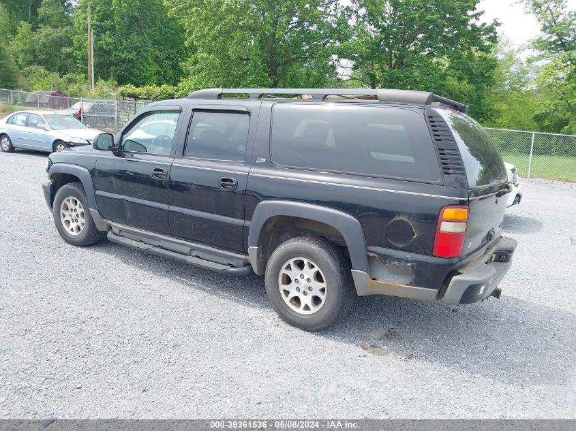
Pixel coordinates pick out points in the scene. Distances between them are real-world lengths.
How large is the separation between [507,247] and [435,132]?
1461 mm

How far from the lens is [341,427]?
2758mm

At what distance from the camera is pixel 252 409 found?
2.88 metres

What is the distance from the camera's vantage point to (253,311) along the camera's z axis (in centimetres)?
432

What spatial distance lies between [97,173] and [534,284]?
521 centimetres

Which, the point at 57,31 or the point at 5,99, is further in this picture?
the point at 57,31

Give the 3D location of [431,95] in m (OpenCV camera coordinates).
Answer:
(1.11, -0.93, 3.61)

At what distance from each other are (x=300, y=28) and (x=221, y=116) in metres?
24.5

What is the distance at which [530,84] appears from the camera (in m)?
40.4

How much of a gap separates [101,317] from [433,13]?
3189cm

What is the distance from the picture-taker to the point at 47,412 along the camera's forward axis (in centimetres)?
279

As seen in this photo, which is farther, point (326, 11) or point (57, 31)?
point (57, 31)

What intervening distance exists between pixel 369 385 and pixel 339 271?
0.90 m

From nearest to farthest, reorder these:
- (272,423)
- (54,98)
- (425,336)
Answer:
(272,423), (425,336), (54,98)

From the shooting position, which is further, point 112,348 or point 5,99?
point 5,99

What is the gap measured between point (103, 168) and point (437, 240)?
384 centimetres

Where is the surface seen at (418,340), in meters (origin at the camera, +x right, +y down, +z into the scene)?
(1.10, 1.06, 3.91)

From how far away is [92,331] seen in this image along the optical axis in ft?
12.4

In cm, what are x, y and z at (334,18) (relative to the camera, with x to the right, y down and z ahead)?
(277, -1176, 2766)

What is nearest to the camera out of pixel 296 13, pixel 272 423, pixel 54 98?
pixel 272 423

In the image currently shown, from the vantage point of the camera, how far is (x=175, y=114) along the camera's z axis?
488cm

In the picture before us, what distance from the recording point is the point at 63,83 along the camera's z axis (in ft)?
158

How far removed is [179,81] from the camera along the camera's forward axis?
52375mm
